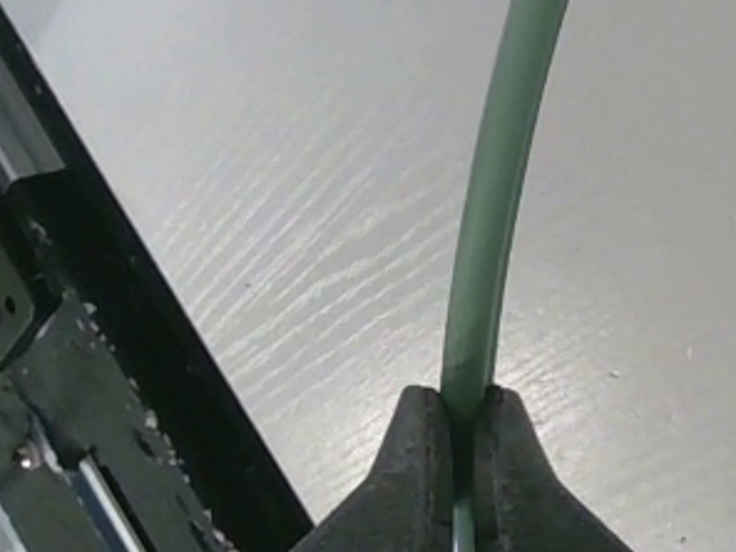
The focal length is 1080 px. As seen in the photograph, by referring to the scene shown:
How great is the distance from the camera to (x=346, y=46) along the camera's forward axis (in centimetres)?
26.4

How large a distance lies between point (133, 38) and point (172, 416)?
121 millimetres

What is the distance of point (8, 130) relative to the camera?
378 millimetres

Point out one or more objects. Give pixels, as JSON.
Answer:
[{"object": "green hanger", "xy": [535, 60]}]

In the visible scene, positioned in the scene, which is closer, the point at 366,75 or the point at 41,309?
the point at 366,75

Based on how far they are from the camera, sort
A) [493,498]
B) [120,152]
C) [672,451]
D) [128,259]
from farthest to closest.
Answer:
[128,259] > [120,152] > [672,451] > [493,498]

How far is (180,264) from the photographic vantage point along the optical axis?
1.081 feet

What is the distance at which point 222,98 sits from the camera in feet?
0.98

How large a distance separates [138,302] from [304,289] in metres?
0.09

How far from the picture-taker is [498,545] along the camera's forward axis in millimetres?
89

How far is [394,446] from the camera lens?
4.68 inches

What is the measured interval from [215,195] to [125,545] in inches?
5.98

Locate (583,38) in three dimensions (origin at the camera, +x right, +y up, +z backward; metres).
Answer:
(0.045, 0.049, -0.220)

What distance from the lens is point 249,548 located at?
0.35 m

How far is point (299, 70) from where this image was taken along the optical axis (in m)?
0.28

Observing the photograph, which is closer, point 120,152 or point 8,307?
point 120,152

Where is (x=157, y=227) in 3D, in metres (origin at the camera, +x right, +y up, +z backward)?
(-0.062, 0.015, -0.332)

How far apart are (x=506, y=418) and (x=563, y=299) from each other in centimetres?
11.9
